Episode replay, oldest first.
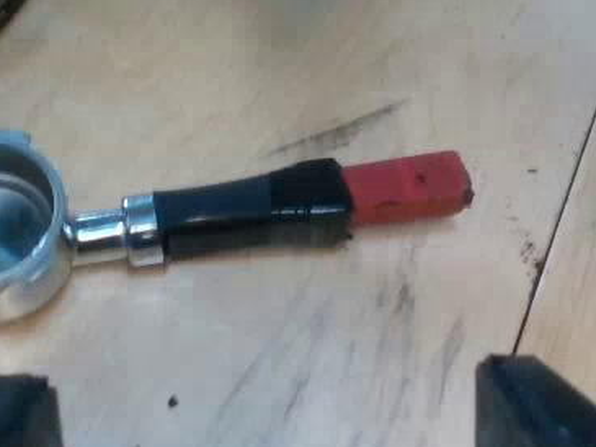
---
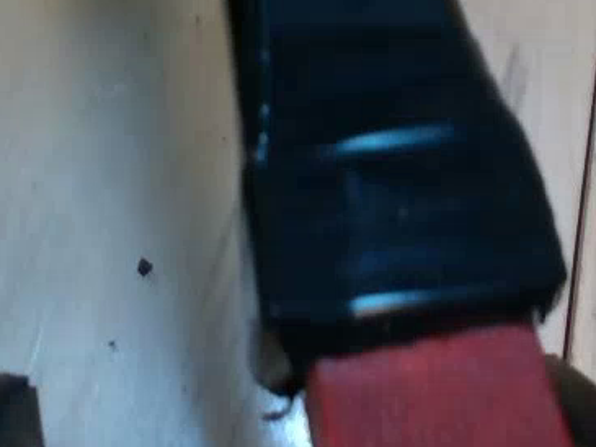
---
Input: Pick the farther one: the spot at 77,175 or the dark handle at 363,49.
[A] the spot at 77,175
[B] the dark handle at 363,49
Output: [A] the spot at 77,175
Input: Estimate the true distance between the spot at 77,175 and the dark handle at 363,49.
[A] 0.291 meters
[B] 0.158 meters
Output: [B] 0.158 meters
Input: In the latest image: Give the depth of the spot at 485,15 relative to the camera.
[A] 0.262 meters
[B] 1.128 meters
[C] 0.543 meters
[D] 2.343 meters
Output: [A] 0.262 meters
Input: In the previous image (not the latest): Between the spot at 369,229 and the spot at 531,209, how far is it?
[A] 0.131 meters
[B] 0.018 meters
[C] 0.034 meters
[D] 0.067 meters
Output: [D] 0.067 meters
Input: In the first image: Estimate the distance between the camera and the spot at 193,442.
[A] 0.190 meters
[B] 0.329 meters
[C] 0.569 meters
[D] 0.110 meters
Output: [B] 0.329 meters
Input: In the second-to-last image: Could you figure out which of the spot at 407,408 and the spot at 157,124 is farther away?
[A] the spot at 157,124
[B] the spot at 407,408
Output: [A] the spot at 157,124
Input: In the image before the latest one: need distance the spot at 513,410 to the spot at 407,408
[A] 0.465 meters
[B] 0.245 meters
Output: [B] 0.245 meters
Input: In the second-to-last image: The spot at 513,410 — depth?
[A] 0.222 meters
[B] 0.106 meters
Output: [B] 0.106 meters
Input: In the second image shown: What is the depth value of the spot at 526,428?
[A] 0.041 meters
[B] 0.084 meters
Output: [B] 0.084 meters
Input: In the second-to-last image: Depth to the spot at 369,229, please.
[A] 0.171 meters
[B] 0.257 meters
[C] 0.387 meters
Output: [C] 0.387 meters
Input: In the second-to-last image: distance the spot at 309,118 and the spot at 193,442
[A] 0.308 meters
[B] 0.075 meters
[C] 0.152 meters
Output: [C] 0.152 meters
